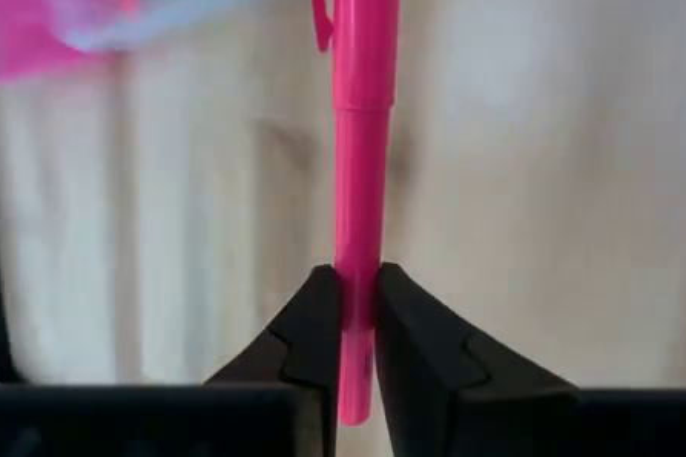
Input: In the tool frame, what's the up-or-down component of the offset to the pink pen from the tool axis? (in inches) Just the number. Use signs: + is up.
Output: 2.2
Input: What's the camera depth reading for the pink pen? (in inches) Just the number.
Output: 3.2
